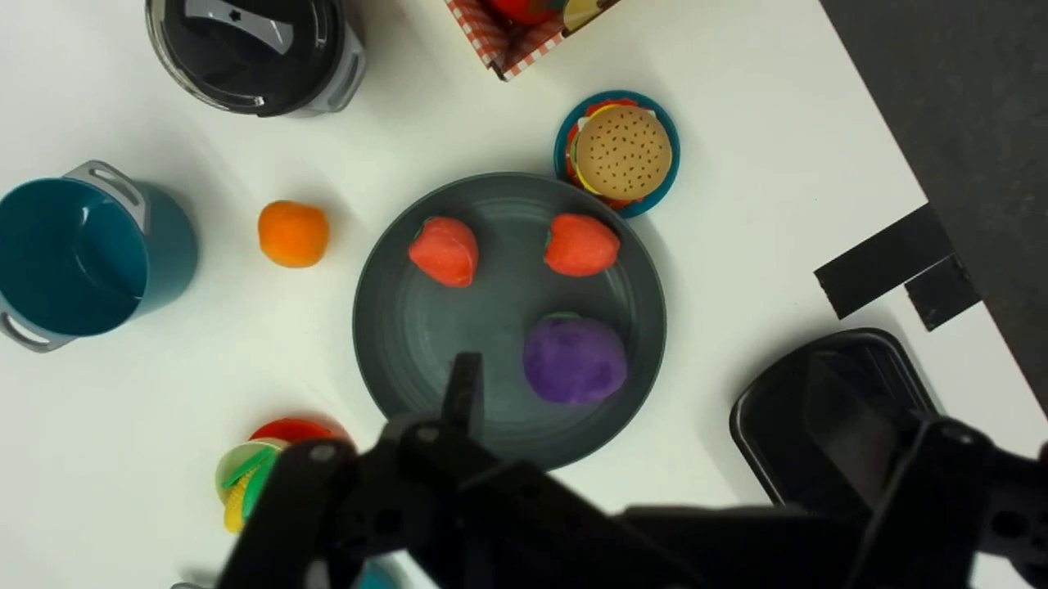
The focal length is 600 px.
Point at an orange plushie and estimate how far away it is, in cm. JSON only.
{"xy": [293, 234], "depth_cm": 45.2}
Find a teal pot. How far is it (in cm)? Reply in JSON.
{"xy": [74, 254], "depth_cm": 47.9}
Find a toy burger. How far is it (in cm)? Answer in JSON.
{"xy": [622, 153], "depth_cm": 42.6}
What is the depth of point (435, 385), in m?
0.519
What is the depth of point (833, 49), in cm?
47.1
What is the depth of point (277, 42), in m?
0.380
